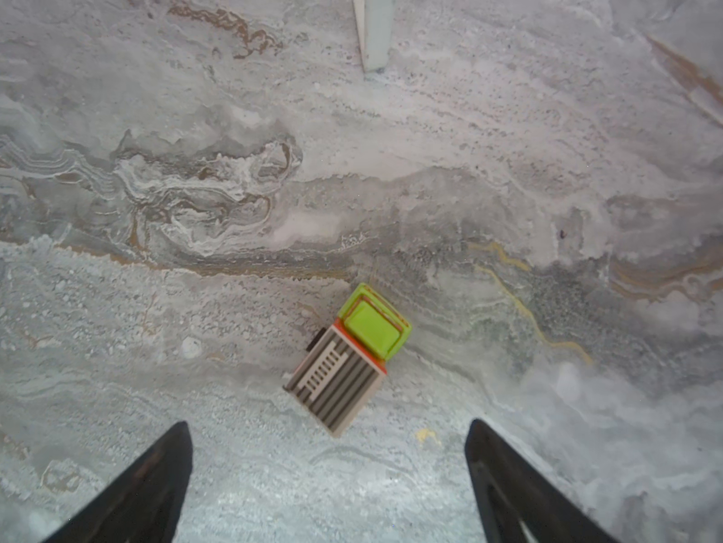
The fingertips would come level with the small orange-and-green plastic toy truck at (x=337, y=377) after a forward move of 21 mm.
